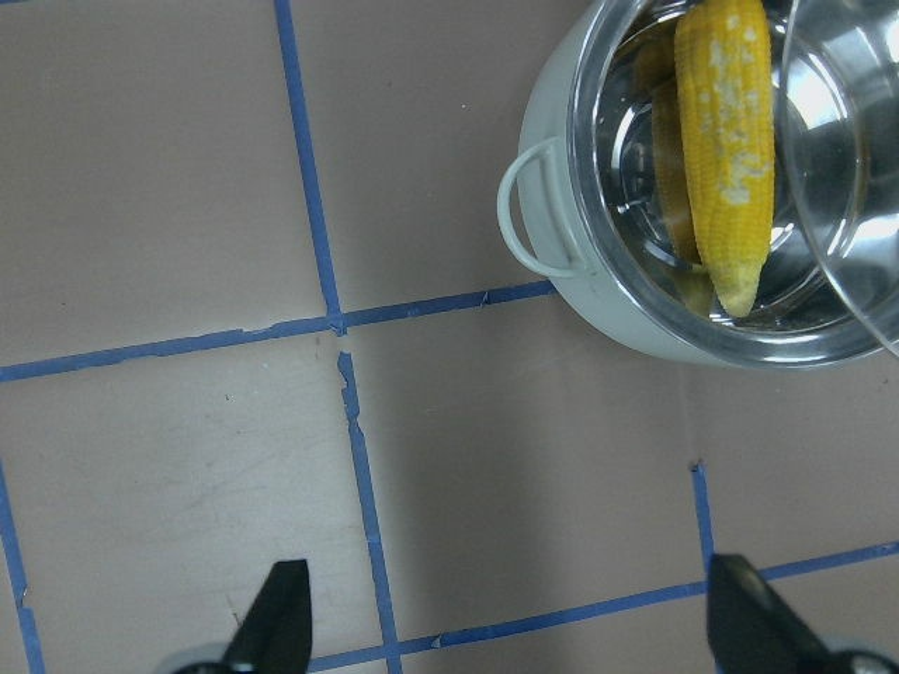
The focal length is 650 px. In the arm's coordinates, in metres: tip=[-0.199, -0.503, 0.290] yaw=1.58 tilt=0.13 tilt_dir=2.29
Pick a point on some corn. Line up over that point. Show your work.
Corn: pixel (722, 42)
Spot straight below the gripper: (432, 411)
Error right in the picture ~ 0.158 m
Error up in the picture ~ 0.213 m
Picture right, in the arm's axes = (cos(yaw), sin(yaw)) = (cos(1.58), sin(1.58)) = (-0.009, 1.000)
Picture up, in the arm's axes = (-sin(yaw), cos(yaw)) = (-1.000, -0.009)
Move = error right * picture right + error up * picture up = 0.158 * (-0.009, 1.000) + 0.213 * (-1.000, -0.009) = (-0.214, 0.156) m
Target = tip + move = (-0.199, -0.503) + (-0.214, 0.156) = (-0.413, -0.347) m
Length of the move = sqrt((-0.214)**2 + 0.156**2) = 0.265 m
Already lined up (within 0.02 m)? 0.265 >= 0.02, so no
